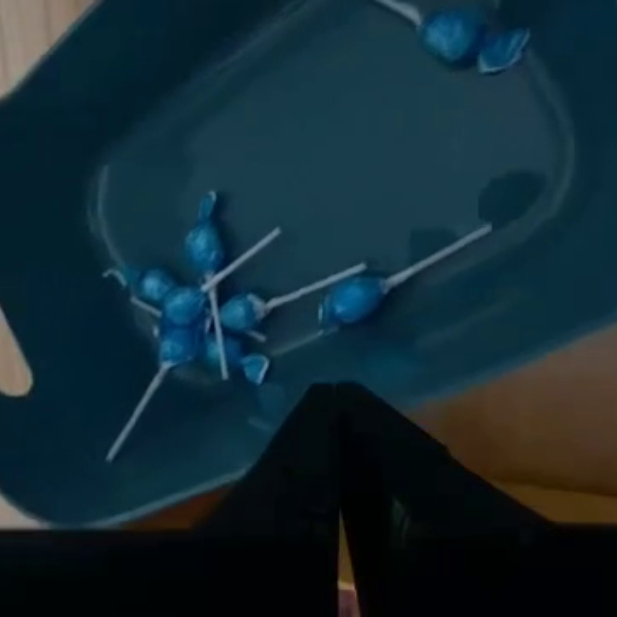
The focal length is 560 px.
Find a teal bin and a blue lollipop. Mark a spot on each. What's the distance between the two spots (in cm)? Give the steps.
Teal bin: at (278, 101), depth ≈ 26.5 cm
Blue lollipop: at (353, 299), depth ≈ 25.3 cm
Gap in the image plane ≈ 10.1 cm
Depth gap = 26.5 − 25.3 = 1.2 cm
Distance = √(gap in the image plane² + depth gap²) = √(10.1² + 1.2²) = 10.2 cm
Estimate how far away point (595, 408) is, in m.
0.237
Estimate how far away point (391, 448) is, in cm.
7.6
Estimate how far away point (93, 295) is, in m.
0.304
